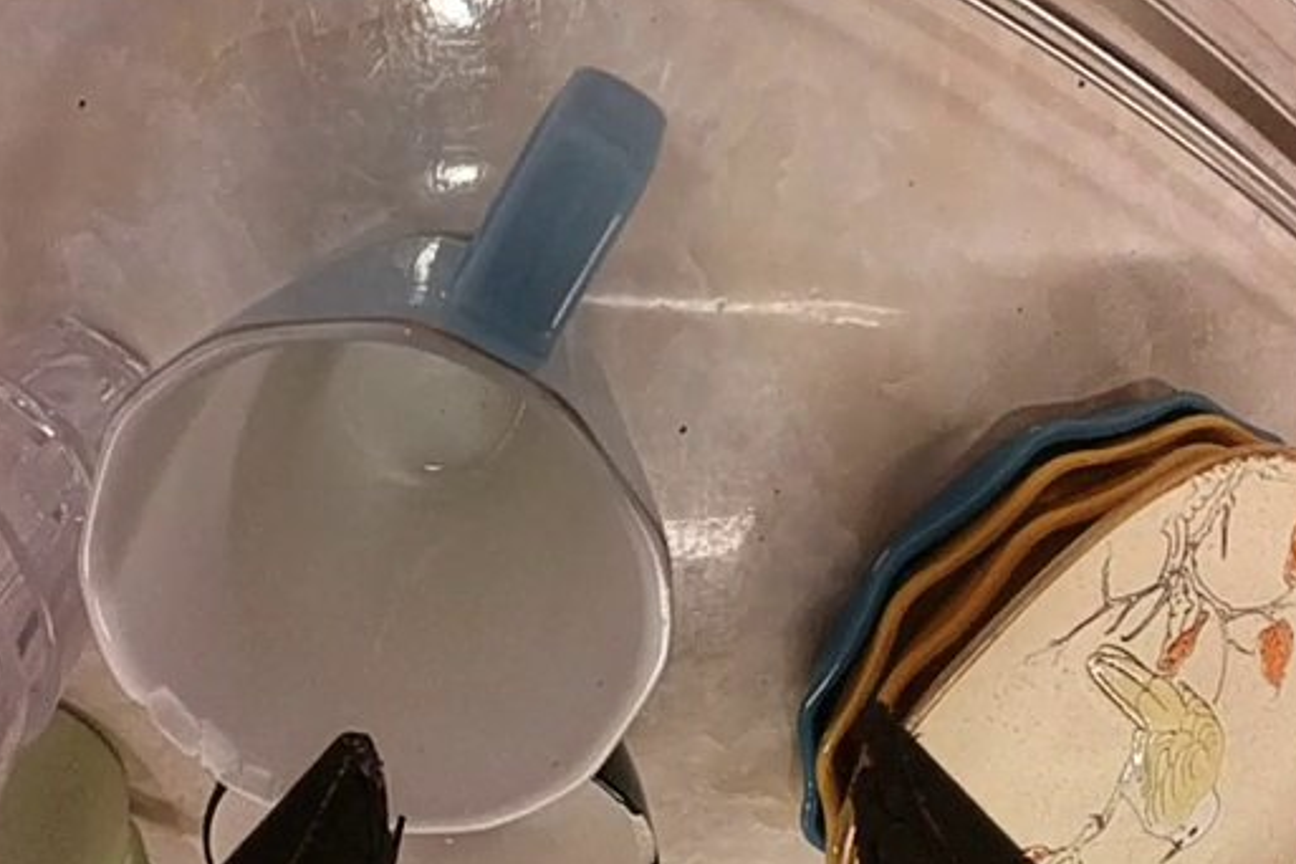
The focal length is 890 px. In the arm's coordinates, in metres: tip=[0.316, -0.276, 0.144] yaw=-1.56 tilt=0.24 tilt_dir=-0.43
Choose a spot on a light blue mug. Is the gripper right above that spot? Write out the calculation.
Light blue mug: pixel (468, 544)
Spot straight below the gripper: (597, 645)
Gap right in the image ≈ -0.022 m
Gap up in the image ≈ -0.014 m (measured parallel to the ground, though from here the point appears above the landing spot)
Image right, in the arm's axes = (cos(yaw), sin(yaw)) = (cos(-1.56), sin(-1.56)) = (0.011, -1.000)
Image up, in the arm's axes = (-sin(yaw), cos(yaw)) = (1.000, 0.011)
Move = gap right · image right + gap up · image up = -0.022 · (0.011, -1.000) + (-0.014) · (1.000, 0.011) = (-0.014, 0.022) m
New position = tip + move = (0.316, -0.276) + (-0.014, 0.022) = (0.302, -0.254) m
Distance to move = √((-0.014)² + 0.022²) = 0.026 m
Lined up (within 0.02 m)? 0.026 ≥ 0.02, so no
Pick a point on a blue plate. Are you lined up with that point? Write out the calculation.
Blue plate: pixel (968, 498)
Spot straight below the gripper: (597, 645)
Gap right in the image ≈ 0.102 m
Gap up in the image ≈ -0.024 m (measured parallel to the ground, though from here the point appears above the landing spot)
Image right, in the arm's axes = (cos(yaw), sin(yaw)) = (cos(-1.56), sin(-1.56)) = (0.011, -1.000)
Image up, in the arm's axes = (-sin(yaw), cos(yaw)) = (1.000, 0.011)
Move = gap right · image right + gap up · image up = 0.102 · (0.011, -1.000) + (-0.024) · (1.000, 0.011) = (-0.023, -0.102) m
New position = tip + move = (0.316, -0.276) + (-0.023, -0.102) = (0.293, -0.378) m
Distance to move = √((-0.023)² + (-0.102)²) = 0.105 m
Lined up (within 0.02 m)? 0.105 ≥ 0.02, so no
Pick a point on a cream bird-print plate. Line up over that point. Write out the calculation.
Cream bird-print plate: pixel (1165, 718)
Spot straight below the gripper: (597, 645)
Gap right in the image ≈ 0.166 m
Gap up in the image ≈ -0.091 m
Image right, in the arm's axes = (cos(yaw), sin(yaw)) = (cos(-1.56), sin(-1.56)) = (0.011, -1.000)
Image up, in the arm's axes = (-sin(yaw), cos(yaw)) = (1.000, 0.011)
Move = gap right · image right + gap up · image up = 0.166 · (0.011, -1.000) + (-0.091) · (1.000, 0.011) = (-0.089, -0.167) m
New position = tip + move = (0.316, -0.276) + (-0.089, -0.167) = (0.227, -0.443) m
Distance to move = √((-0.089)² + (-0.167)²) = 0.189 m
Lined up to begin with (within 0.02 m)? 0.189 ≥ 0.02, so no
